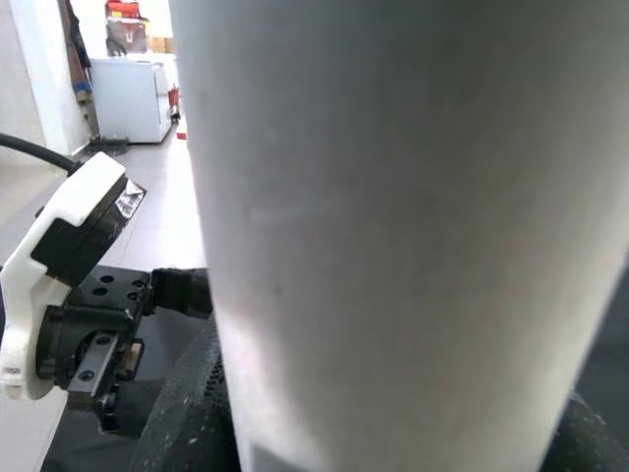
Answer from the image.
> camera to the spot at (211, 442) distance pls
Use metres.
Around 0.061 m.
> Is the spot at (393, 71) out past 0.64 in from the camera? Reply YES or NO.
YES.
